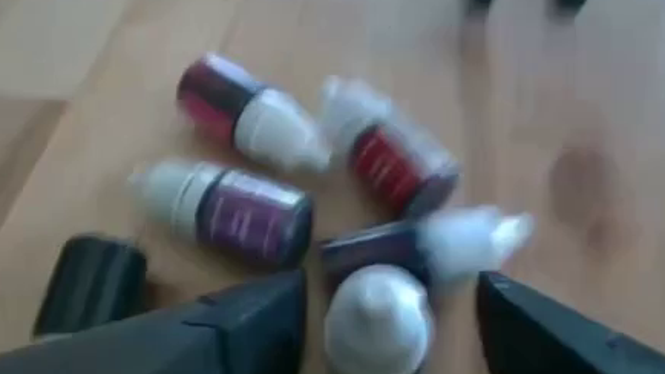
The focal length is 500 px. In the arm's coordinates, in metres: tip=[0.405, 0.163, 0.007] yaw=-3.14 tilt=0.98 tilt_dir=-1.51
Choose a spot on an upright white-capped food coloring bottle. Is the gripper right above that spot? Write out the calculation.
Upright white-capped food coloring bottle: at (377, 330)
Where the gripper would land: (397, 291)
Gap right in the picture ≈ -0.004 m
Gap up in the picture ≈ -0.019 m
Picture right, in the arm's axes = (cos(yaw), sin(yaw)) = (cos(-3.14), sin(-3.14)) = (-1.000, -0.002)
Picture up, in the arm's axes = (-sin(yaw), cos(yaw)) = (0.002, -1.000)
Move = gap right × picture right + gap up × picture up = -0.004 × (-1.000, -0.002) + (-0.019) × (0.002, -1.000) = (0.004, 0.019) m
Target = tip + move = (0.405, 0.163) + (0.004, 0.019) = (0.409, 0.182) m
Length of the move = √(0.004² + 0.019²) = 0.019 m
Lined up (within 0.02 m)? 0.019 < 0.02, so yes
